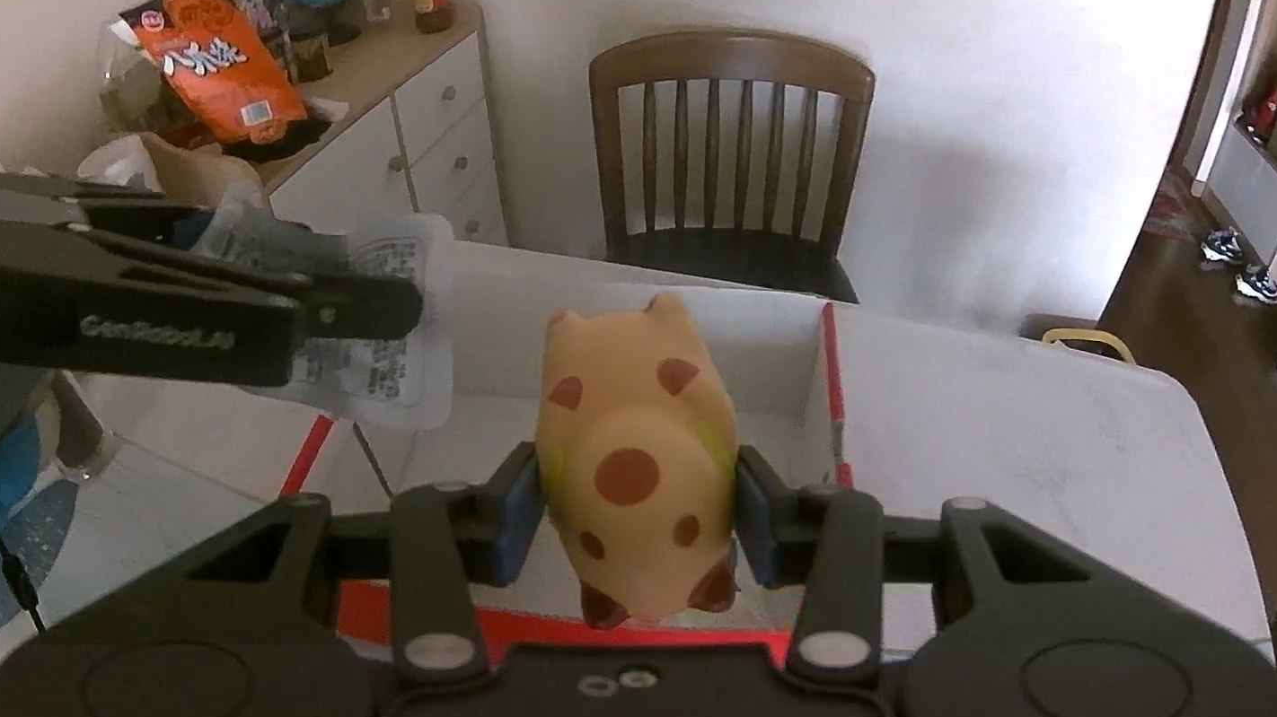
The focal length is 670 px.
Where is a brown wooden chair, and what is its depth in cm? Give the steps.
Location: (732, 147)
Edge pixels: (595, 147), (857, 170)
Apparent size = √((857 − 595)² + (170 − 147)²) = 263 px
True size ≈ 39.8 cm
Depth = focal length × true size ÷ apparent size = 670 × 39.8 ÷ 263 = 101.4 cm
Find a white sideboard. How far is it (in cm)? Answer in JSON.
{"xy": [421, 120], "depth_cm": 89.1}
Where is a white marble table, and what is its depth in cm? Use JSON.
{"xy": [1058, 453], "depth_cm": 39.4}
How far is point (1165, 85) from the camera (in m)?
0.75
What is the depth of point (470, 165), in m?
1.07
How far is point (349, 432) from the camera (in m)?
0.33
